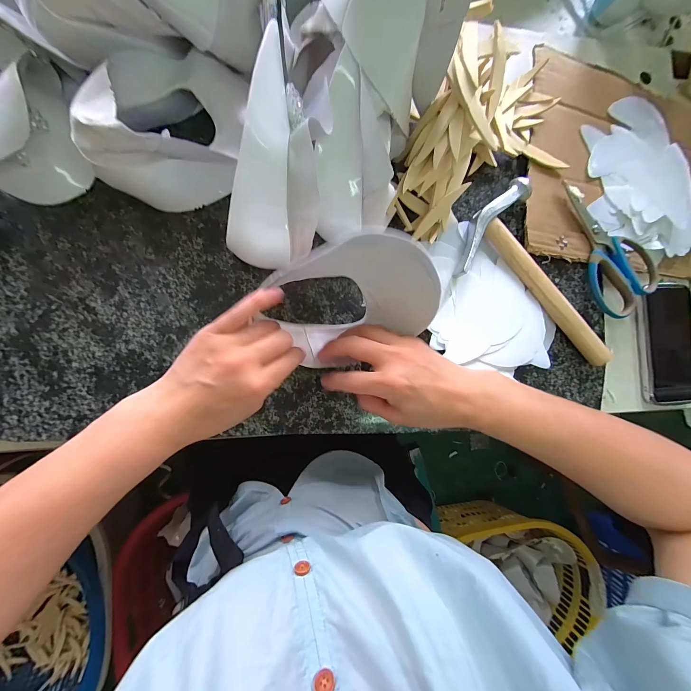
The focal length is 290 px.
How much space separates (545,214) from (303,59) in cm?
32.6

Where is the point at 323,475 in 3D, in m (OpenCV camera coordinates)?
(-0.028, 0.166, 0.370)

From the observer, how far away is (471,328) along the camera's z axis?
33.6cm

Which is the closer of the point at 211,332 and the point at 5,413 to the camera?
the point at 211,332

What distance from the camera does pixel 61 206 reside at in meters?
0.301

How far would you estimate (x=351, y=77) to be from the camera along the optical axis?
0.755 ft

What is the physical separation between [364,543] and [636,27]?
0.819 m

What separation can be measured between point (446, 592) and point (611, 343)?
16.57 inches

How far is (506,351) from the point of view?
1.099 ft

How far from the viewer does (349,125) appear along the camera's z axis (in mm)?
247

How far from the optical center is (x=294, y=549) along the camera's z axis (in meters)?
0.255

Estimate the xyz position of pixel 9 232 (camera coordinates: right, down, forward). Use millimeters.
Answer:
(-340, -115, 293)

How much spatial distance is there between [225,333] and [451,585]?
0.796 ft

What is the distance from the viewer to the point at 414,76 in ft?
0.869

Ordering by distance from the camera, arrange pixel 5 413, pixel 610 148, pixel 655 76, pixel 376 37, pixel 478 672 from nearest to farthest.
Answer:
1. pixel 478 672
2. pixel 376 37
3. pixel 5 413
4. pixel 610 148
5. pixel 655 76

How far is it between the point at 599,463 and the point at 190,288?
414mm

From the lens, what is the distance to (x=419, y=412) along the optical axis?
0.247m

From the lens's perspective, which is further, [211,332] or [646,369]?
[646,369]

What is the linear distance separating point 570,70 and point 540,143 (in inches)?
4.45

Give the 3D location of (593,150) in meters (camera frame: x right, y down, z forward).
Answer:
(0.329, -0.259, 0.385)

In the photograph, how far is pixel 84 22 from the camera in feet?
0.744

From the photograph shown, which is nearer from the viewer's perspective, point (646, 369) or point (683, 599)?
point (683, 599)

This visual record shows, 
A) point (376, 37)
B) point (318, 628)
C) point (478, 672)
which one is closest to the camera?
point (478, 672)
